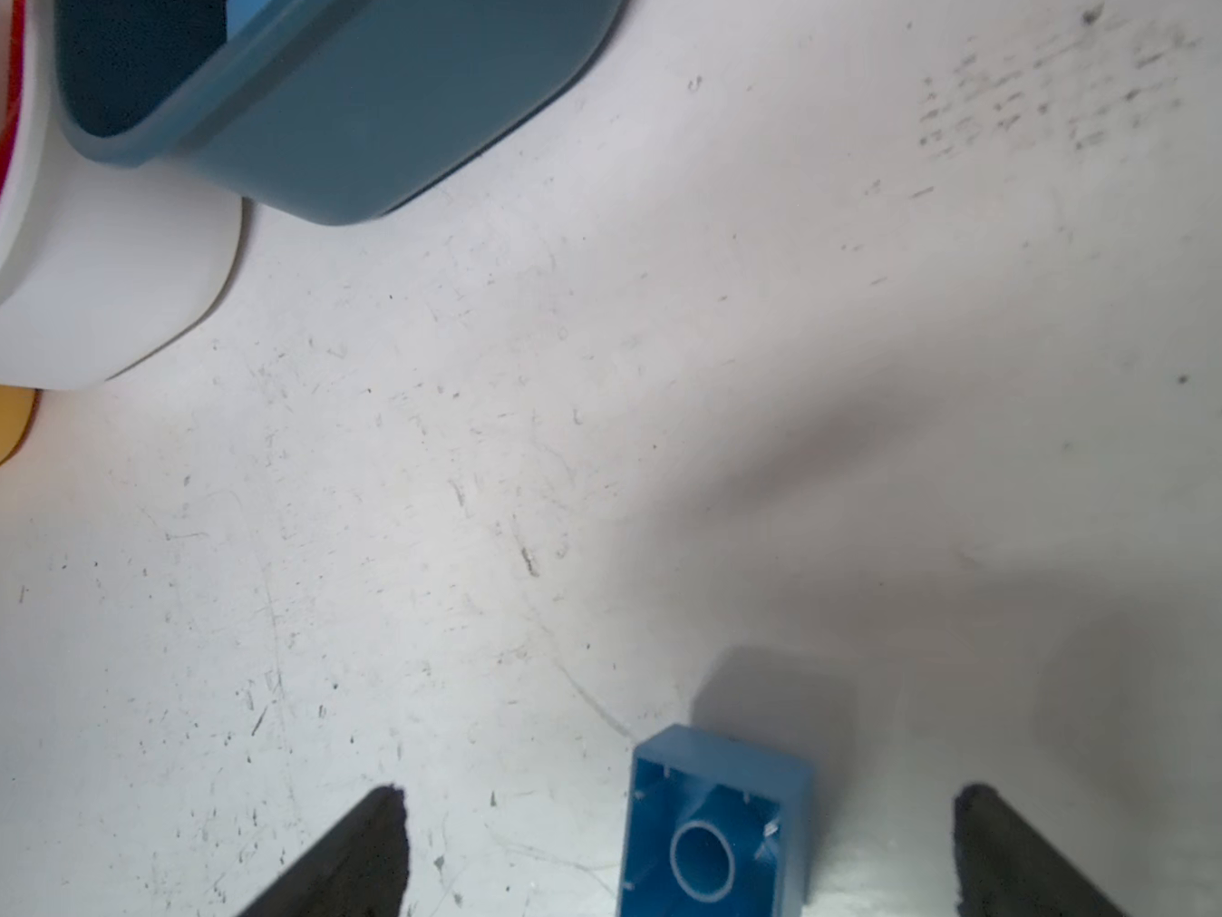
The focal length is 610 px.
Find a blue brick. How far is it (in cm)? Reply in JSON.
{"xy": [717, 833], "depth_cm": 11.0}
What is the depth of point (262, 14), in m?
0.120
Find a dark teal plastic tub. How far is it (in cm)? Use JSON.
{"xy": [421, 35], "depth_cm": 13.3}
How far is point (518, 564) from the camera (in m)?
0.164
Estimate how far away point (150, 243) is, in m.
0.202
